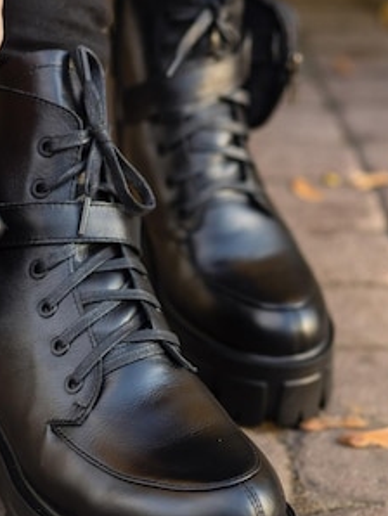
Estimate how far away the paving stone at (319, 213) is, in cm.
248.0
